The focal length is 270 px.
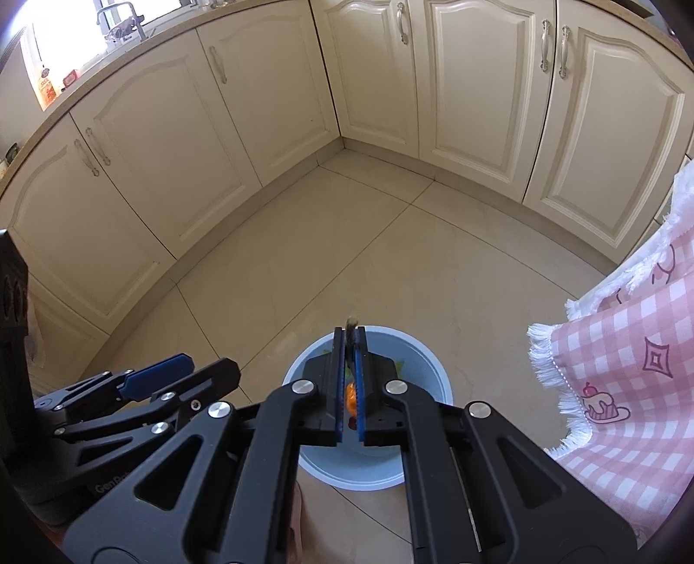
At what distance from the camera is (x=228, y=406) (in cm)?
6.5

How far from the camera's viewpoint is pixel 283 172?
101.3 cm

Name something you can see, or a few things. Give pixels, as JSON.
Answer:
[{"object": "orange", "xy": [350, 392]}]

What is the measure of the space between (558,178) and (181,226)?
119.9 cm

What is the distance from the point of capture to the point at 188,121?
62.0 cm

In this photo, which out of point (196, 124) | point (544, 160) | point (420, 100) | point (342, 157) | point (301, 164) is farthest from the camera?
point (342, 157)

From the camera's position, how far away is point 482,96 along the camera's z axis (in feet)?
1.839

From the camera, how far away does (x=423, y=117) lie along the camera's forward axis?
767 millimetres

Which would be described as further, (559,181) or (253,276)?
(253,276)

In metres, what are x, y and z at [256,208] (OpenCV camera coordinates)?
(-0.368, -0.237, 1.016)

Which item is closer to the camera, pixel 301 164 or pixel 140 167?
pixel 140 167

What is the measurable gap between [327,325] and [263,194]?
61.4cm

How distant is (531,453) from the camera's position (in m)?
0.042

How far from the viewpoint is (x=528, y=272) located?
67.1cm

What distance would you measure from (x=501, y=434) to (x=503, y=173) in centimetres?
85.0

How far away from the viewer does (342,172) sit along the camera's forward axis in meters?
1.088

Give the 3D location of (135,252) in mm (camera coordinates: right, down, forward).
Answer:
(-718, -53, 692)

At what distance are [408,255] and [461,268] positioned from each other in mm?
163
